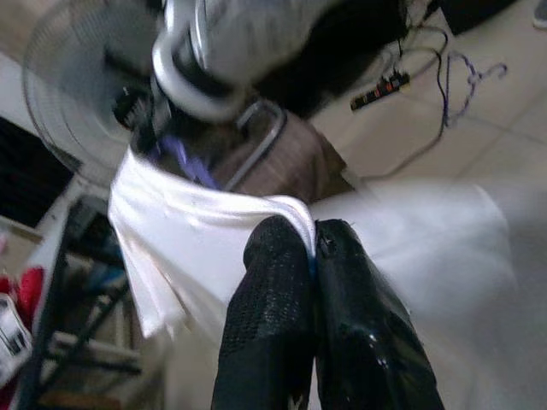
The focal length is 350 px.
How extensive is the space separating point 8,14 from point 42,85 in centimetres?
31.0

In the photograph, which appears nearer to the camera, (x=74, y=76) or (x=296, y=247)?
(x=296, y=247)

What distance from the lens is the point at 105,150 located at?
0.812m

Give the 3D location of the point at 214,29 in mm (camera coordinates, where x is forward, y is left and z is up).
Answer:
(196, 37, 101)

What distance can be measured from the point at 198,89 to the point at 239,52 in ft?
0.116

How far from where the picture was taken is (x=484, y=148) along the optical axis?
944mm

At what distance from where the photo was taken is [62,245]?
756mm

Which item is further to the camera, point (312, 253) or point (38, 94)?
point (38, 94)

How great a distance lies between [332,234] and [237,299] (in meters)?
0.027

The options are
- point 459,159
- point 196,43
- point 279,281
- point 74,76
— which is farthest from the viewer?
point 459,159

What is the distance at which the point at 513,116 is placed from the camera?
93.6cm

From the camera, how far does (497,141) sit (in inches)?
36.68

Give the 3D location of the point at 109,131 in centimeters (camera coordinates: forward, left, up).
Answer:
(79.1, 39.1, 17.0)

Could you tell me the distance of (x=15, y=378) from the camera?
482mm

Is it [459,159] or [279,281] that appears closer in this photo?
[279,281]

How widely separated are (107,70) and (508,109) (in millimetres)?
1029

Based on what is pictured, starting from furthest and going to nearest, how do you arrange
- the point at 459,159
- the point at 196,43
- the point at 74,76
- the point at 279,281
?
the point at 459,159 > the point at 74,76 > the point at 196,43 > the point at 279,281

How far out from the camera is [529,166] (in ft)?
2.786

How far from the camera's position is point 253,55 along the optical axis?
0.211 meters

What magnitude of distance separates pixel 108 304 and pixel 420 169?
96.7cm

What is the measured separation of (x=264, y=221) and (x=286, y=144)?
78.4 cm

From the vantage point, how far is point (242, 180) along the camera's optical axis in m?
0.899

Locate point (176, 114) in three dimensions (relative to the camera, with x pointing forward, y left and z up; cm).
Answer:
(23.2, 6.9, 6.2)
